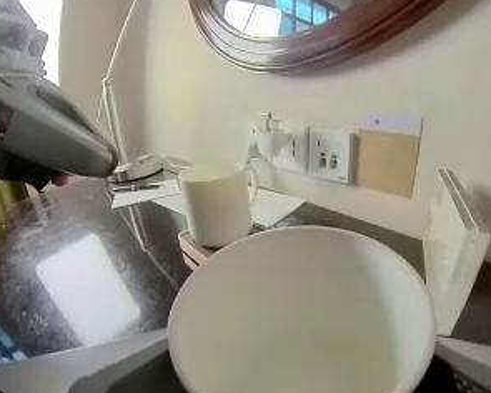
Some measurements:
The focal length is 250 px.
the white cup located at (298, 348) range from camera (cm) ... 10.5
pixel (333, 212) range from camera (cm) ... 42.2
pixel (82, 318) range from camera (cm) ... 24.7
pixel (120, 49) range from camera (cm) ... 102.1
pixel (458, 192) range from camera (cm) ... 18.7
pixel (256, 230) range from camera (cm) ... 34.9
